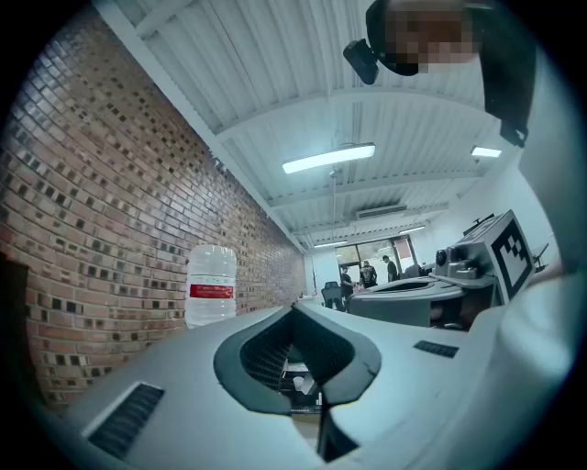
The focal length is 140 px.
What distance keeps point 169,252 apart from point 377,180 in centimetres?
295.1

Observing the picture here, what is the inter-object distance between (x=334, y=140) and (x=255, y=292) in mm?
2186

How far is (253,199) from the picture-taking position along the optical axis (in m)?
1.982

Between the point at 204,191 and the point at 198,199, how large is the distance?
12.1 cm

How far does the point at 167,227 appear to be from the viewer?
692mm

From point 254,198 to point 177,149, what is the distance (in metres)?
1.285

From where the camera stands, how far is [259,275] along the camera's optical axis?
5.691 feet

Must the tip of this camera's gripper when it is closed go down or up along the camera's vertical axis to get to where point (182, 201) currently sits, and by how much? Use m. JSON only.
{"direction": "up", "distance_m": 0.270}

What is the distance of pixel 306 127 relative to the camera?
4.722 ft

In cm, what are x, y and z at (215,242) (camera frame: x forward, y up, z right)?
(111.7, -9.8, -67.9)

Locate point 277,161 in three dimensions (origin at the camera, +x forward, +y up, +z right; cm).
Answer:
(190.4, 104.1, -23.9)

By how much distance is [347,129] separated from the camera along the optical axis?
1448 mm

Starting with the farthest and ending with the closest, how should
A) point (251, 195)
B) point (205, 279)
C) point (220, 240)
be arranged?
point (251, 195)
point (220, 240)
point (205, 279)

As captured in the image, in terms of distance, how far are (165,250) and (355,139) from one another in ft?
7.475

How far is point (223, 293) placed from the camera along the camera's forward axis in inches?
19.72

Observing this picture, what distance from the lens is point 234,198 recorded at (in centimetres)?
150.4

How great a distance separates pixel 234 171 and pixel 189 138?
0.678 metres

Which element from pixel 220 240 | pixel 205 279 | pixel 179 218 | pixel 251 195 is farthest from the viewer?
pixel 251 195

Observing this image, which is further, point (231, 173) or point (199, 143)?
point (231, 173)

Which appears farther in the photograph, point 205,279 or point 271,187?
point 271,187

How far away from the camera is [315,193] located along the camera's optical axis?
8.190 feet

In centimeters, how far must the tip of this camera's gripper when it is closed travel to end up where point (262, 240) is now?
198.6

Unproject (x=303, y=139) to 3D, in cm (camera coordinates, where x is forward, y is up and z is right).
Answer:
(160.6, 119.2, 12.3)

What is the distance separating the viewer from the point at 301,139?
1.606m

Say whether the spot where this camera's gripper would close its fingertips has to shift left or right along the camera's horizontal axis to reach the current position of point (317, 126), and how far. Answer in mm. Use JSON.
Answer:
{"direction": "right", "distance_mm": 283}

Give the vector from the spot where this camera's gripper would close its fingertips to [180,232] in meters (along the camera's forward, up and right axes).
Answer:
(0.674, 0.046, -0.774)
